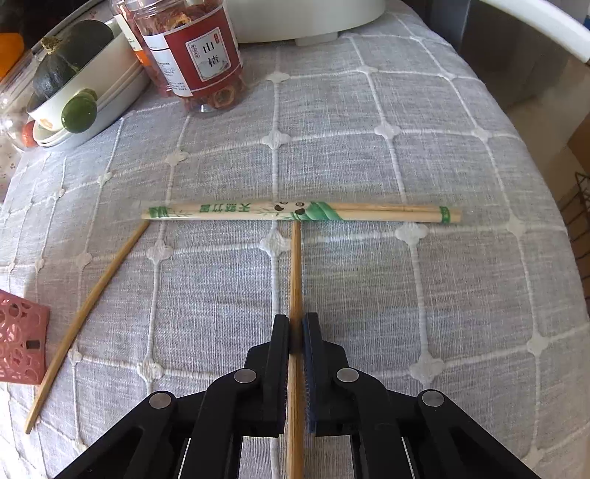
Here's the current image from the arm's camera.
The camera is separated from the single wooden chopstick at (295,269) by 13 centimeters.
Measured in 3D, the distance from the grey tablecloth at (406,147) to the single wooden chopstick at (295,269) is 10 centimeters.
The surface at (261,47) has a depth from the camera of 21 centimeters.
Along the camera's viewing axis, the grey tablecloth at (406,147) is 15 centimeters out.
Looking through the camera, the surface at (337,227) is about 14 centimeters away.
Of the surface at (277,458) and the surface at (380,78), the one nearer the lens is the surface at (277,458).
